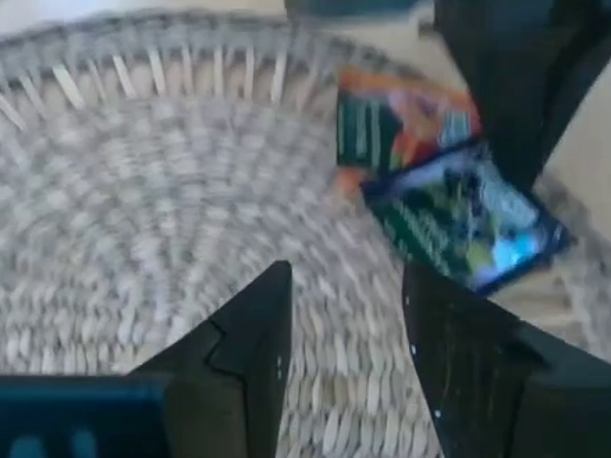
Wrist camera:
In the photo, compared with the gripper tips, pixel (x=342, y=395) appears lower.
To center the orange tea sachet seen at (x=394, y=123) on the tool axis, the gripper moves 1.4 in right and 0.8 in up.
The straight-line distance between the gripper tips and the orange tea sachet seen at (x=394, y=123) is 4.9 in.
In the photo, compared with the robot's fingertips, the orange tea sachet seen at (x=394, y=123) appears higher.
